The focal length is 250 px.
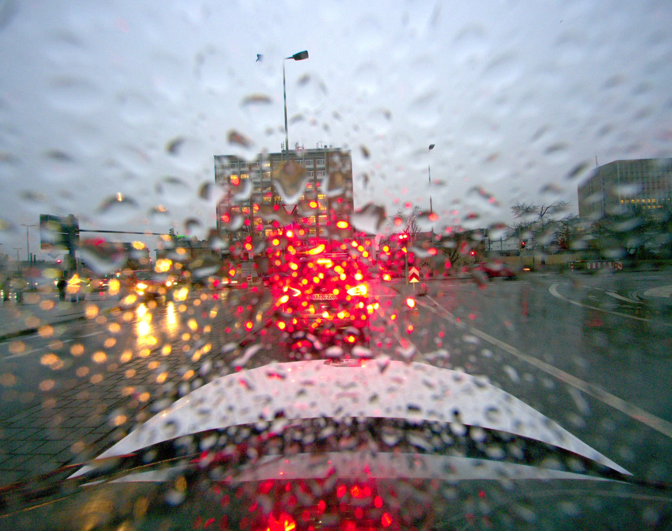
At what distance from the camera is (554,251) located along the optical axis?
54.4 meters

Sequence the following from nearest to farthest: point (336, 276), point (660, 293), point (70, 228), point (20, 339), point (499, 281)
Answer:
point (336, 276) < point (20, 339) < point (660, 293) < point (499, 281) < point (70, 228)

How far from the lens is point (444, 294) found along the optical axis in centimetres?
1190

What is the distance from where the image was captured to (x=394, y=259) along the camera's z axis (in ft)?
41.5

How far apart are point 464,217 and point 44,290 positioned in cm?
6910

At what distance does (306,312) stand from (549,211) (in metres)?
56.8

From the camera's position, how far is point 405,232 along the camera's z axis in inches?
610

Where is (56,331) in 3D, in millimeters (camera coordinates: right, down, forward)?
(-8330, 1943, 7363)

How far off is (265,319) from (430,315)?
8214mm

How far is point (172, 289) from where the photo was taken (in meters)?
16.5

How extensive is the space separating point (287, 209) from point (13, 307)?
18.8 meters

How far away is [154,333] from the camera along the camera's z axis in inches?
620

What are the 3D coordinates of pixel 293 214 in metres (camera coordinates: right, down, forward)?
(-2.41, -2.49, 12.75)

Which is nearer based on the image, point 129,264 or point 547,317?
point 547,317

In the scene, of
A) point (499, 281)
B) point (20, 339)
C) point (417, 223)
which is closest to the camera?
point (20, 339)

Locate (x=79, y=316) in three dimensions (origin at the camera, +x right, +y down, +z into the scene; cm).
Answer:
(-1001, 199, 964)

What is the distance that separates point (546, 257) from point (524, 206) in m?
17.5

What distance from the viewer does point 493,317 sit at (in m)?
6.88

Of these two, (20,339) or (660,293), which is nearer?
(20,339)

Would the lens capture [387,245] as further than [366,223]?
No

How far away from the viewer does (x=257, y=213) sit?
1242 cm

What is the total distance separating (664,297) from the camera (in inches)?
341

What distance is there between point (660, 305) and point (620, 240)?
69492mm
